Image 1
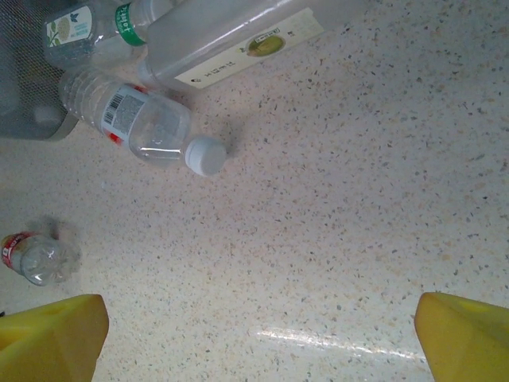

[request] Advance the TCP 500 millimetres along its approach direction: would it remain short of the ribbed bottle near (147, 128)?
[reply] no
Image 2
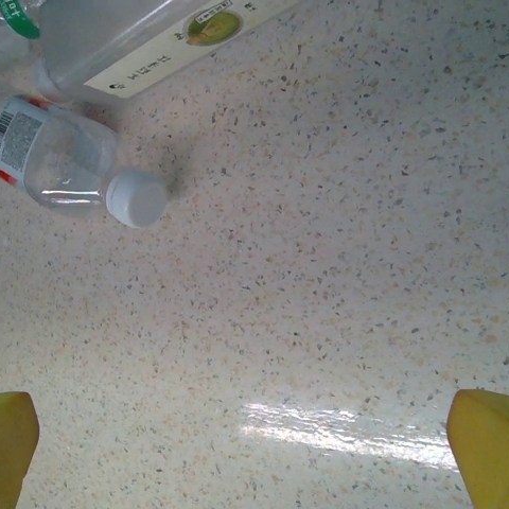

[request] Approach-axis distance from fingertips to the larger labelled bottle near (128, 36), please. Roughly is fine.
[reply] 160 millimetres
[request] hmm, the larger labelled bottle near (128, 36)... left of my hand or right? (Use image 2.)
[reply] left
